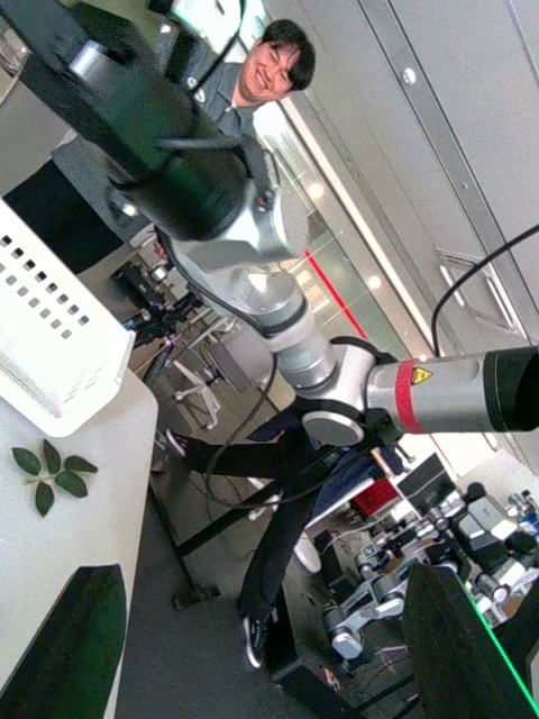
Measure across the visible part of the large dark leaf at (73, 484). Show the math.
True size ≈ 4.6 cm
Opposite edges: (59, 474), (87, 493)
Apparent size = √((87 − 59)² + (493 − 474)²) = 34 px
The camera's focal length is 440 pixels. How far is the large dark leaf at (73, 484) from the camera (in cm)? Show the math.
Distance = focal length × true size / apparent size = 440 × 4.6 / 34 = 59.5 cm
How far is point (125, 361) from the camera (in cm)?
70.6
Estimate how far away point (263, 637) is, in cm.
216.0
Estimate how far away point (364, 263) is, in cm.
528.1
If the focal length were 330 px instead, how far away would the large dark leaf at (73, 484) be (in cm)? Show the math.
Distance = focal length × true size / apparent size = 330 × 4.6 / 34 = 44.6 cm
